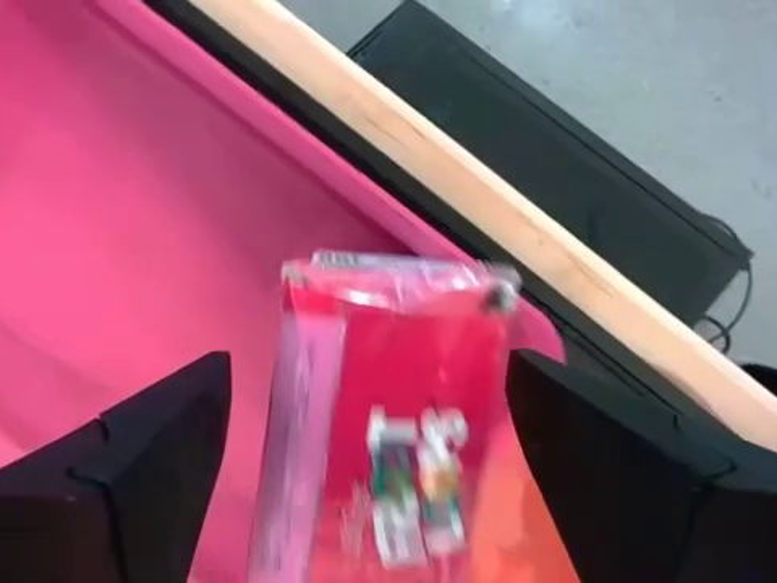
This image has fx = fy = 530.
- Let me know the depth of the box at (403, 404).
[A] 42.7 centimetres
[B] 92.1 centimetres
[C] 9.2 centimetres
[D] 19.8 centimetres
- C
